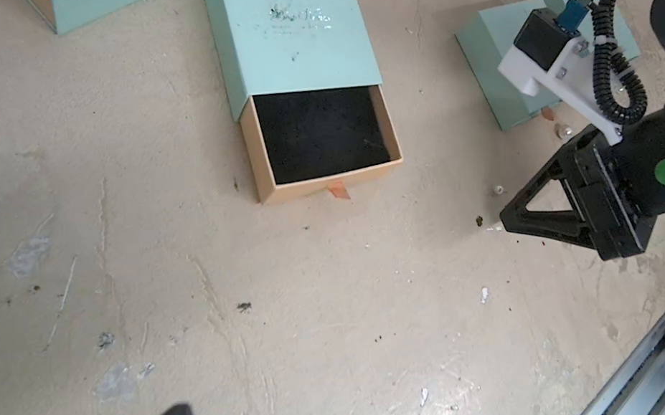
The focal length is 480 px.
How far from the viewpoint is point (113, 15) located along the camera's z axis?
0.996ft

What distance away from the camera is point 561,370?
1.136 feet

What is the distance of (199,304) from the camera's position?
274 millimetres

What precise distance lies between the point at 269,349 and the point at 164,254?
0.071 metres

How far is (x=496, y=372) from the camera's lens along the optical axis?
328mm

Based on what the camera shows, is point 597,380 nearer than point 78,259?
No

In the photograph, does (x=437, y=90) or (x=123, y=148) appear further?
(x=437, y=90)

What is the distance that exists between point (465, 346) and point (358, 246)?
0.320 ft

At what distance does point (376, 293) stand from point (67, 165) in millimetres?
176

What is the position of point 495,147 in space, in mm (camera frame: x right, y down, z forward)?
(133, -46, 375)

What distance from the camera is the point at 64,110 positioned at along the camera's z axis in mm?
282

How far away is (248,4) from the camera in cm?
29.3

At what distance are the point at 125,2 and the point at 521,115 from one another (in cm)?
27.9

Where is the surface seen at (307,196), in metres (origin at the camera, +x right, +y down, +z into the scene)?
(-0.013, -0.008, 0.303)

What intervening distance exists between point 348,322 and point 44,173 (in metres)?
0.171

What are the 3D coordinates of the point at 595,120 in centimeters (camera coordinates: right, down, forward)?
(16.1, -4.9, 26.7)

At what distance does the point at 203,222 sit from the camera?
0.285 metres

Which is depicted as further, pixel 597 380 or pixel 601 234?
pixel 597 380

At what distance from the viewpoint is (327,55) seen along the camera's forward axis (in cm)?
30.3

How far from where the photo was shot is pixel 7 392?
243 mm

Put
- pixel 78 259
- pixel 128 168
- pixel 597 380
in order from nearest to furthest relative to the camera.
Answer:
pixel 78 259
pixel 128 168
pixel 597 380

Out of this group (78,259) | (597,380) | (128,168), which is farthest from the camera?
(597,380)

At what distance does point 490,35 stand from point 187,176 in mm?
241
